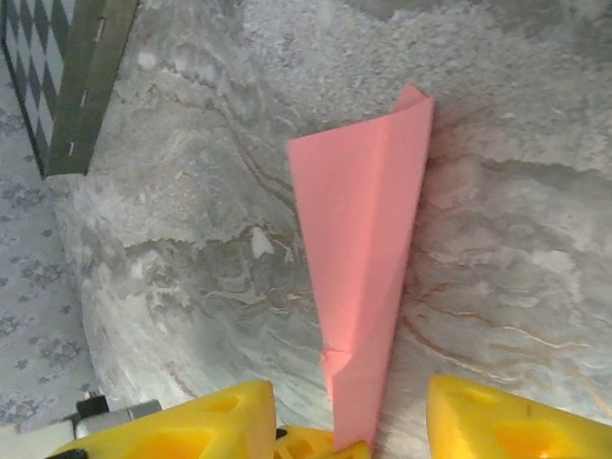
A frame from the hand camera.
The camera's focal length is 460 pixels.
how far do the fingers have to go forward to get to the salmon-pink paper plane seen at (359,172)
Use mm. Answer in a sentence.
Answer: In the pointing direction, the distance still to close between the jaws and the salmon-pink paper plane seen at (359,172) is 97 mm.
